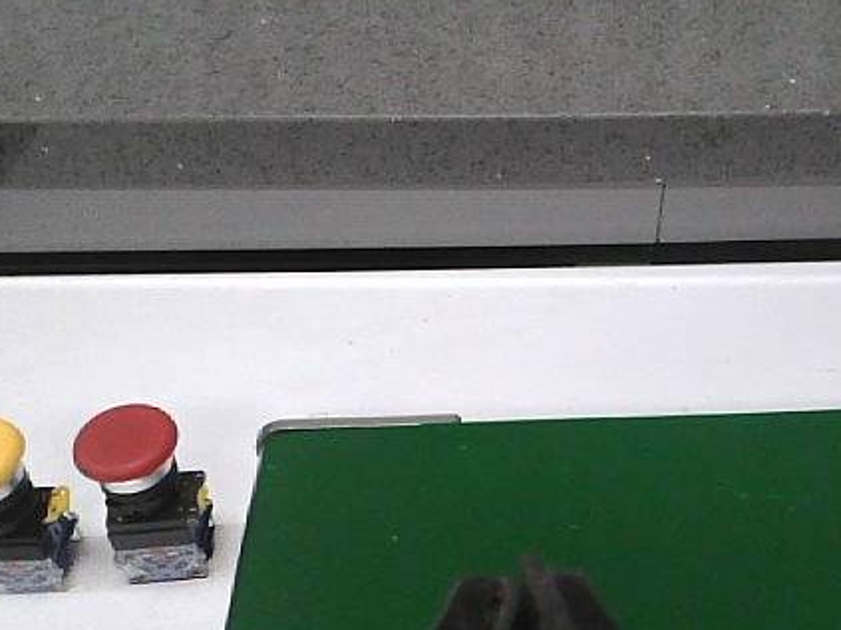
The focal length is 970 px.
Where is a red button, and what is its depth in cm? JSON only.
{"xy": [124, 444], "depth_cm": 37.2}
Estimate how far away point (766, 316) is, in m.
0.53
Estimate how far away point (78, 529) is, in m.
0.44
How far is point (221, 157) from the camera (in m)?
0.51
